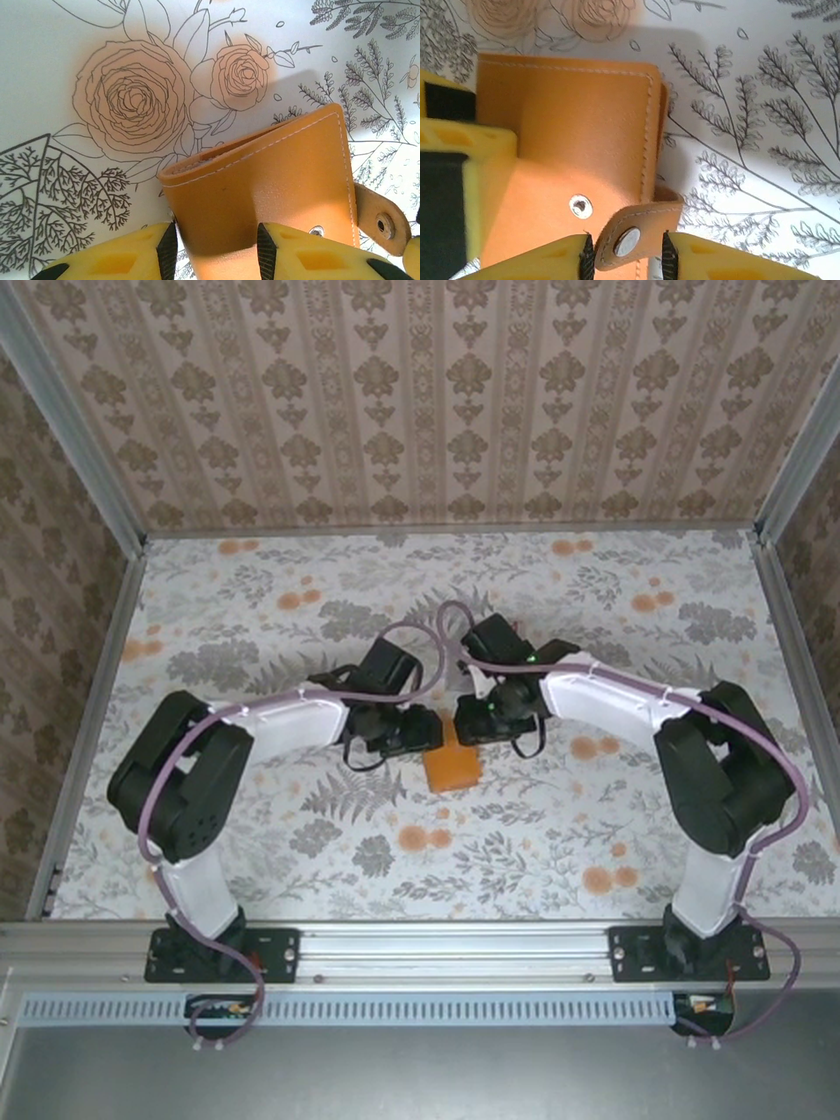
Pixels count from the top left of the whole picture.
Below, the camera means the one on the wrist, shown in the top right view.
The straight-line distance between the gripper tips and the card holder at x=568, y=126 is 4.6 cm.
